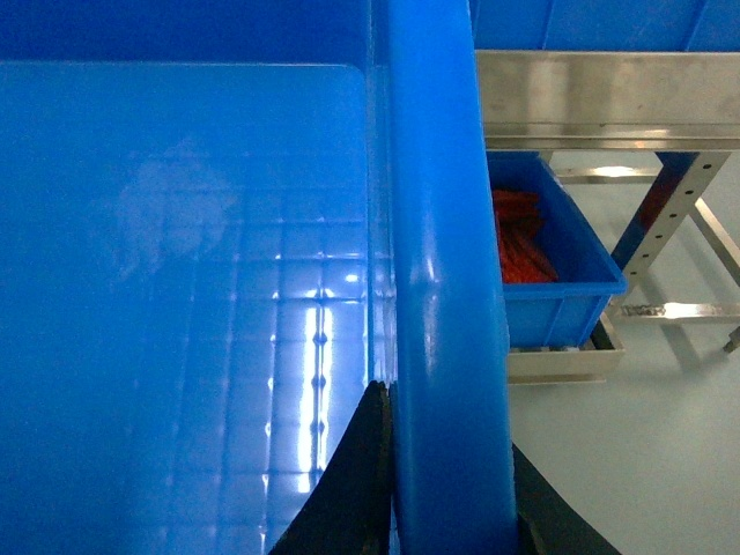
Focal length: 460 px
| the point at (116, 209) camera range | 0.25 m |
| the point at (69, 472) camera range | 0.21 m |
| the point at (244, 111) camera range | 0.27 m |
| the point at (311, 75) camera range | 0.27 m |
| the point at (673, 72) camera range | 0.45 m |
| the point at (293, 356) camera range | 0.23 m |
